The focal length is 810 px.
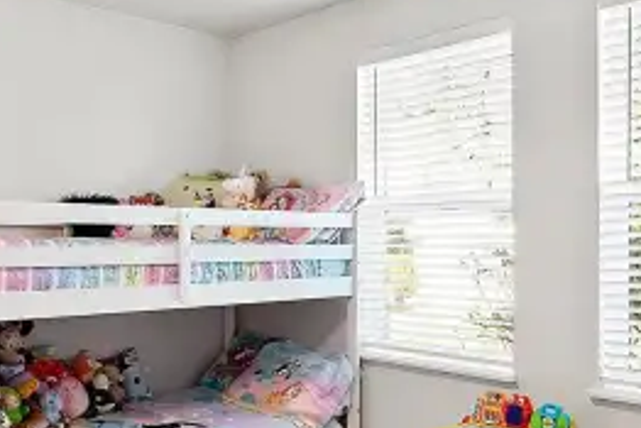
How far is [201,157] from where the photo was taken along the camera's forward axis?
465 cm

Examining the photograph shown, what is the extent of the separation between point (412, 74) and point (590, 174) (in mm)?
1041

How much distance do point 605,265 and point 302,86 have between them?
191 centimetres

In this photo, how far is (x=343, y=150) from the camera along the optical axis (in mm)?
4076

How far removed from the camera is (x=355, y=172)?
4.01m

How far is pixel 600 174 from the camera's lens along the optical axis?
306 centimetres

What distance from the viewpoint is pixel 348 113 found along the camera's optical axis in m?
4.05

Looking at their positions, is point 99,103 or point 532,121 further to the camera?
point 99,103

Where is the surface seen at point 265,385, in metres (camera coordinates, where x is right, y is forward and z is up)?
(-0.27, 3.87, -0.82)

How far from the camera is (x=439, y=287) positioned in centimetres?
368

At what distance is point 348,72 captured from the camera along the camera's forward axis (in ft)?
13.3

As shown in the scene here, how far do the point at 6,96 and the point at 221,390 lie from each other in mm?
1784

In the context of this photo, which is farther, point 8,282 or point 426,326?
point 426,326

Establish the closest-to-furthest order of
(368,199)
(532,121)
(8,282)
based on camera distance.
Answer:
(8,282)
(532,121)
(368,199)

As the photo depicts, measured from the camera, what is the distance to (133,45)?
4342 mm

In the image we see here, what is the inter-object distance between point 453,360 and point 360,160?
1.07 meters

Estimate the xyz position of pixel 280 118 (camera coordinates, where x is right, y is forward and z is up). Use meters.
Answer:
(-0.22, 4.42, 0.51)

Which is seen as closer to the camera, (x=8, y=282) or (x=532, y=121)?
(x=8, y=282)

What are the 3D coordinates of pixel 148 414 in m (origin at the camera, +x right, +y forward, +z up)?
(-0.80, 3.70, -0.93)

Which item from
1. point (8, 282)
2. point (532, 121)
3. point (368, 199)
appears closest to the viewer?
point (8, 282)

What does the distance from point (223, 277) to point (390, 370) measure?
3.23 feet

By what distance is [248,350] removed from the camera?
4269mm

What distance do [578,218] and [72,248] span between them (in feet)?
6.20
